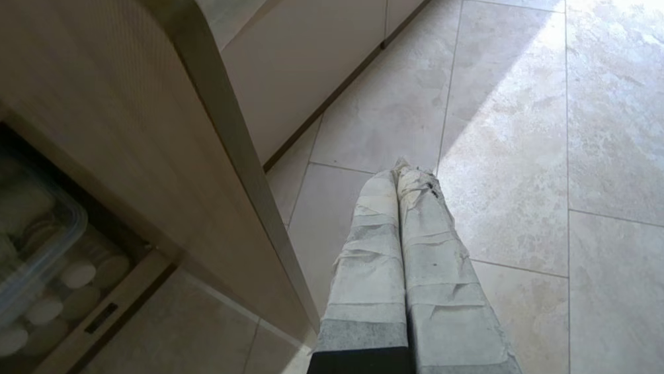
Question: Between the surface at (528,22) and the surface at (551,286), how far is it? Report lengths in m. Answer in JSON.
Answer: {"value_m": 0.88}

Question: Judging from the image, how far is the surface at (361,87) from the surface at (507,90)? Report lengths in m. Answer in JSON.
Answer: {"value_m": 0.43}

Question: ok so the surface at (551,286) and the surface at (507,90), which one is further away from the camera in this shot
Answer in JSON.
Answer: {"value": "surface at (507,90)"}

Question: Tell me if the surface at (354,65) is nearer to the camera than 2.8 m. Answer in JSON.
Answer: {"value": true}

Question: I'm trying to tell which is farther from the camera, the surface at (506,304) or the surface at (575,44). Answer in JSON.
Answer: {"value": "surface at (575,44)"}

Question: Depth of the surface at (361,87) from the viewer? Report lengths in m. Answer in JSON.
Answer: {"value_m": 1.26}

Question: How far would I have to move to get from the surface at (575,44) to the surface at (354,65) in a straight line? Report lengths in m. Answer in JSON.
Answer: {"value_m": 0.70}

